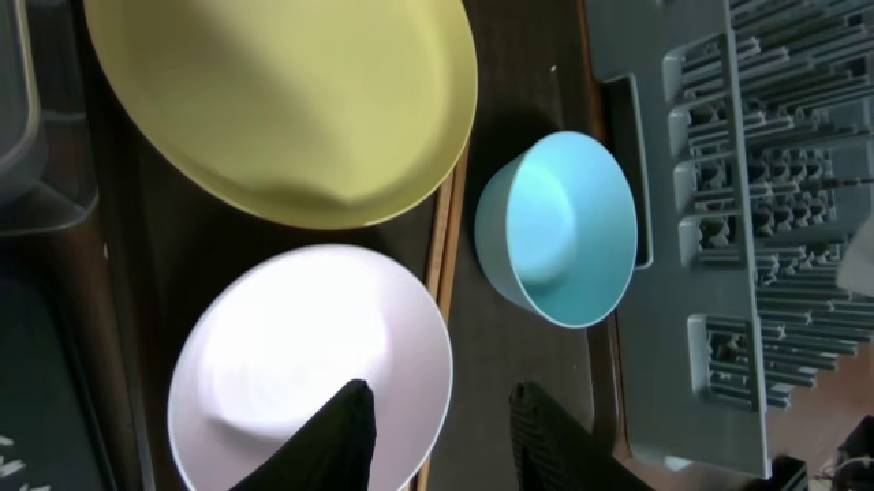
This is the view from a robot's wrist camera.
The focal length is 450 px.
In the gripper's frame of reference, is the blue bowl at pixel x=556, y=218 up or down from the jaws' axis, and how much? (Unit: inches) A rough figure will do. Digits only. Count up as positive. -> -2
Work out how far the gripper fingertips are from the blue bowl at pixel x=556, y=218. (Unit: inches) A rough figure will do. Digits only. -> 10
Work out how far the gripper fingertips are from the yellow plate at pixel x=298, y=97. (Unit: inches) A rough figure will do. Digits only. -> 7
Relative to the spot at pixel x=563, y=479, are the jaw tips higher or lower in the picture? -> higher
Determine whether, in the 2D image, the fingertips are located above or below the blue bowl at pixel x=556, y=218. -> below
